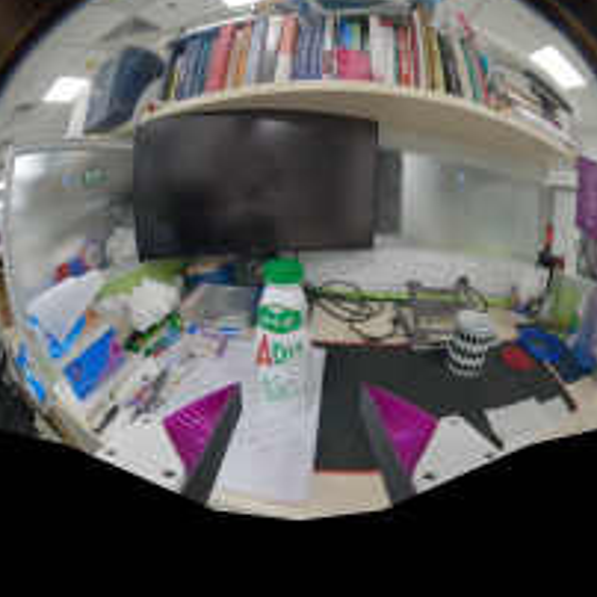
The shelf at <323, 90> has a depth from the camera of 32.3 centimeters.
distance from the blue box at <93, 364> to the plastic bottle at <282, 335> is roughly 32.3 centimeters
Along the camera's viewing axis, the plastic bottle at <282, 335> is 27.1 centimeters out.
